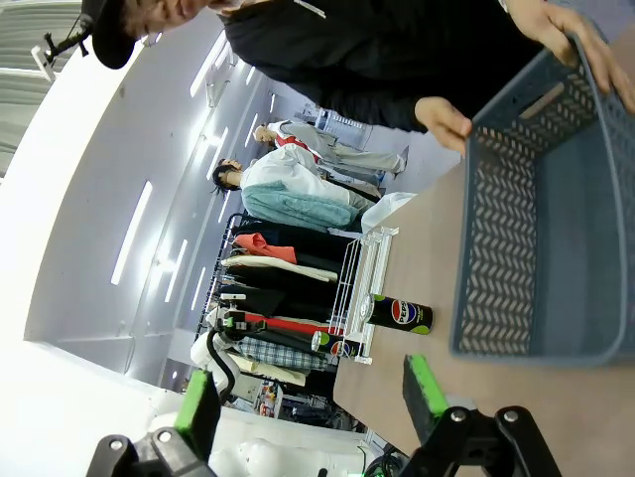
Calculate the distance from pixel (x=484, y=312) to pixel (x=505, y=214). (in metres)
around 0.139 metres
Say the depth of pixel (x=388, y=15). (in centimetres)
around 52.7 centimetres
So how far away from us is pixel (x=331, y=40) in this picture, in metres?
around 0.575 metres
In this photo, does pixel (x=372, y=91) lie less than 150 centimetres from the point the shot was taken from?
yes
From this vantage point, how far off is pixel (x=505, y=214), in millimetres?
around 447 millimetres
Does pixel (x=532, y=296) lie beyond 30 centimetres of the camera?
yes
